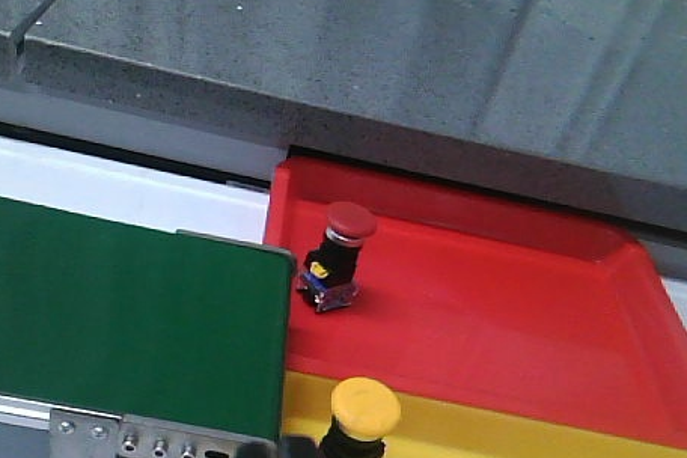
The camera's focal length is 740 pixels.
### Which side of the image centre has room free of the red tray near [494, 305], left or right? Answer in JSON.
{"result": "left"}

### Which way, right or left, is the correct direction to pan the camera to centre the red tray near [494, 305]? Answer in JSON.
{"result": "right"}

